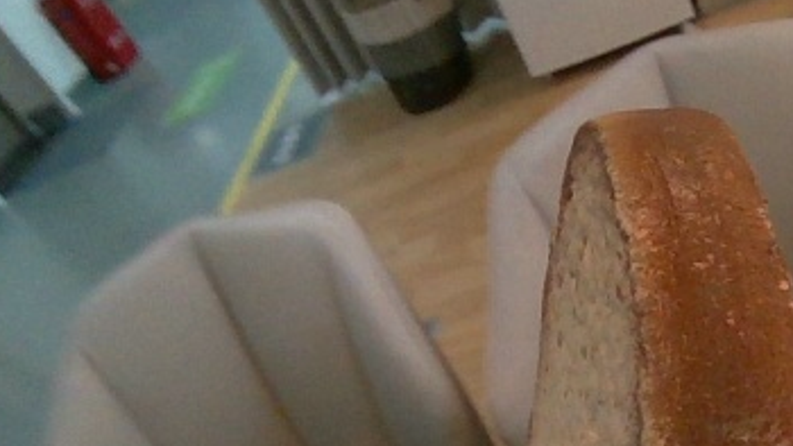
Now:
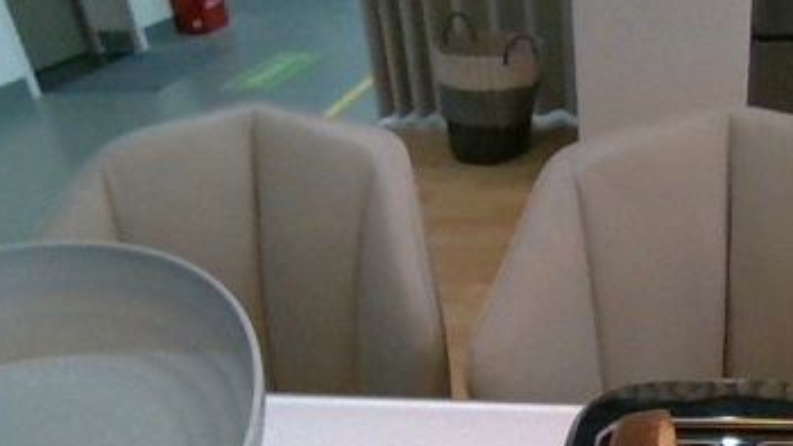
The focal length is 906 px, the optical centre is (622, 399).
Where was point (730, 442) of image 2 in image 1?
out of view
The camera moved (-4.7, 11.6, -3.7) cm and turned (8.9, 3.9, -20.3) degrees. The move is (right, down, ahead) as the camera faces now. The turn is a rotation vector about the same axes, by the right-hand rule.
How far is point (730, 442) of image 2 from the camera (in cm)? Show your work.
Same point in image 1: out of view, so can't triangulate
Depth ≈ 39.0 cm
